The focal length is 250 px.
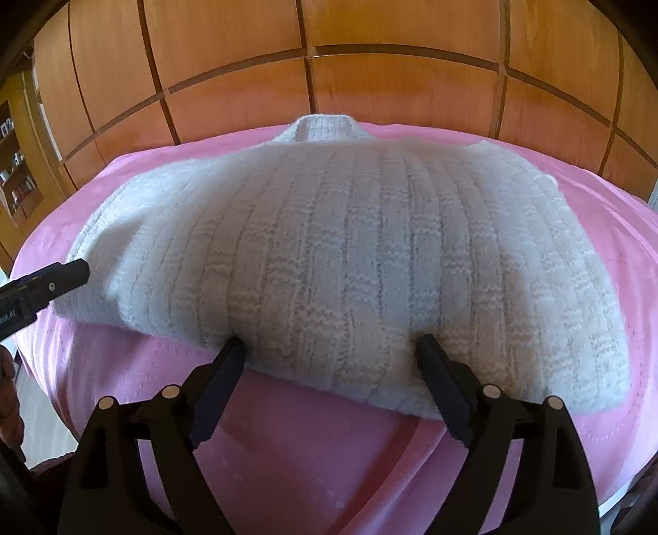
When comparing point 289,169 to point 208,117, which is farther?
point 208,117

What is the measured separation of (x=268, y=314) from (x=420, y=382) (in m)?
0.070

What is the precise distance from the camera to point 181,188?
0.583 ft

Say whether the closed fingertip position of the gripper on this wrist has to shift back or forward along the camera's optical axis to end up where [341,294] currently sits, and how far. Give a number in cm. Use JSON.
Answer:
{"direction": "back", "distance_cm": 2.3}

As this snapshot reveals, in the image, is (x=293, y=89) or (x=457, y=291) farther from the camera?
(x=293, y=89)

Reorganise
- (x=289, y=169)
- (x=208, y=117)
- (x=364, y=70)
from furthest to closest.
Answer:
(x=208, y=117)
(x=364, y=70)
(x=289, y=169)

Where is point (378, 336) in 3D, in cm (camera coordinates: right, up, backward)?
(2.0, -2.5, -10.1)

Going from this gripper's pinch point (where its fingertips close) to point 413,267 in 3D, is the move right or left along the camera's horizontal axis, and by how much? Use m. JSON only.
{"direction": "right", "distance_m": 0.038}

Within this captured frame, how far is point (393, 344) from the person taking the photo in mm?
100

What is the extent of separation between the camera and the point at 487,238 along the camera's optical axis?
0.111 m

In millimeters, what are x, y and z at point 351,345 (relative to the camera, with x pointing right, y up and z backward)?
(9, -28, -98)

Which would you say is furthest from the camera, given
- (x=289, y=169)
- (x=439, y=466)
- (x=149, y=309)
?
(x=289, y=169)

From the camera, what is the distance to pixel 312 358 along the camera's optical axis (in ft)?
0.326

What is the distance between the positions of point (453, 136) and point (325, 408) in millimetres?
471

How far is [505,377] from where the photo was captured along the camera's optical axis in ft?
0.263

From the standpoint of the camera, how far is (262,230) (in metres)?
0.122

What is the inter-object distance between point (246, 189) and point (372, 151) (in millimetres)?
93

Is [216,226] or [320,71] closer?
[216,226]

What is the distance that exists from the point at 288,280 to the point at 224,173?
0.391 feet

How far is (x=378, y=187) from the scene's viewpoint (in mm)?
134

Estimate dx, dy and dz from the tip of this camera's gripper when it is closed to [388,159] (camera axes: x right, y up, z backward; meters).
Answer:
(0.040, 0.114, -0.028)

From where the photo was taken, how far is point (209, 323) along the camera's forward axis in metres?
0.108

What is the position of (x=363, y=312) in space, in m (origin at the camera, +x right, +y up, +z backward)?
(0.014, -0.016, -0.104)

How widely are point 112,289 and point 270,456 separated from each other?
0.147 metres

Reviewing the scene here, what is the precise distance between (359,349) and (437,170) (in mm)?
126

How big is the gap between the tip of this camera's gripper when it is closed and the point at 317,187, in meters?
0.086

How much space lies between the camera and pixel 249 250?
116 mm
